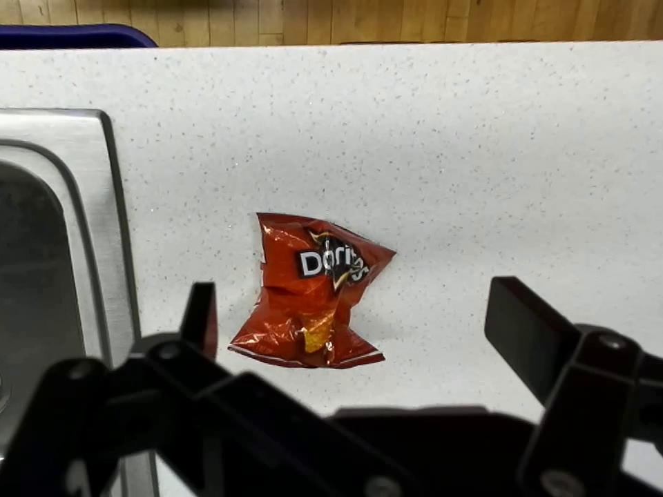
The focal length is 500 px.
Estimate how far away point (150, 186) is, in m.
0.408
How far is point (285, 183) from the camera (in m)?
0.424
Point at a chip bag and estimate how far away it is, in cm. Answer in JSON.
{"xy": [309, 297], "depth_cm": 41.5}
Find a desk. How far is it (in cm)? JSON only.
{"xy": [466, 158], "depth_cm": 44.1}
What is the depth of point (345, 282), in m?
0.419
